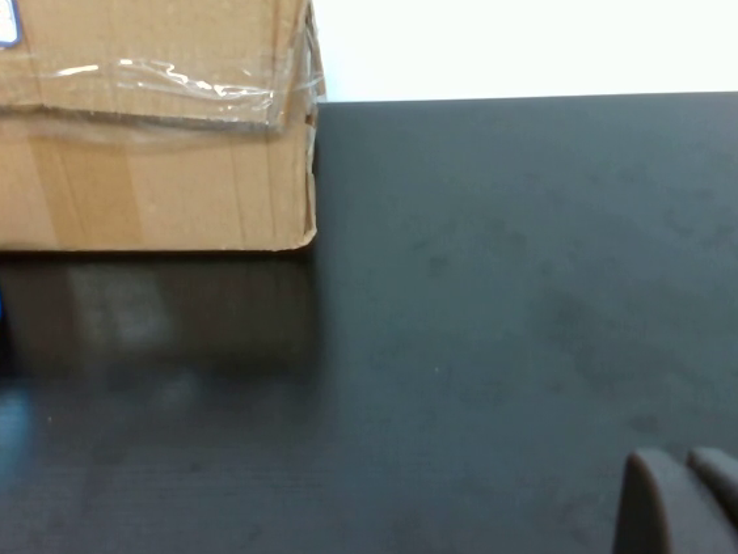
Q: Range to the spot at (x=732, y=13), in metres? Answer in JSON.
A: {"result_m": 0.630}
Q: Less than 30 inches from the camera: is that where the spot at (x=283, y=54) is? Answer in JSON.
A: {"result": true}
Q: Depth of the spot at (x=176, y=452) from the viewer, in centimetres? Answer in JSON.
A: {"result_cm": 34.6}
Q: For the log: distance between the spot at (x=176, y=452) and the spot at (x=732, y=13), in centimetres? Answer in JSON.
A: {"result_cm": 54.2}
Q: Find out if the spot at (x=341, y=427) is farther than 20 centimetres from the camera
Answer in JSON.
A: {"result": true}
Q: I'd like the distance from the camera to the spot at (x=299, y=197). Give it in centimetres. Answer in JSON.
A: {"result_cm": 44.4}
